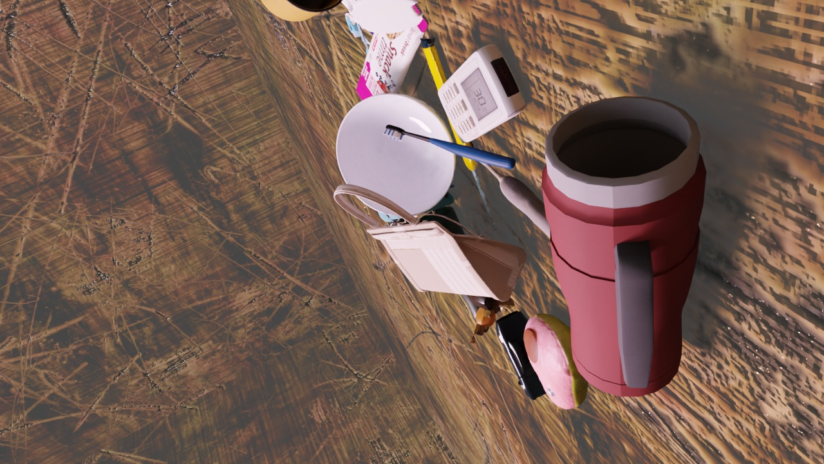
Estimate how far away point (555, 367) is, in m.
0.601
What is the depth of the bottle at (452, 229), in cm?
82.6
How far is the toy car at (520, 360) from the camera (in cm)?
74.0
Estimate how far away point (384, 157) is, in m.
0.662
